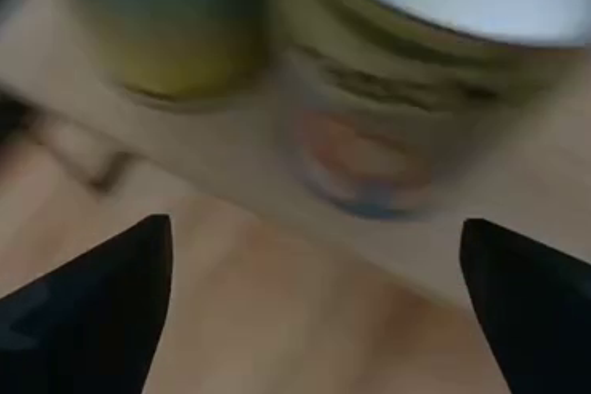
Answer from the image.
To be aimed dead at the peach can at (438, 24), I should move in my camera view up.
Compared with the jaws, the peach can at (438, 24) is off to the right.
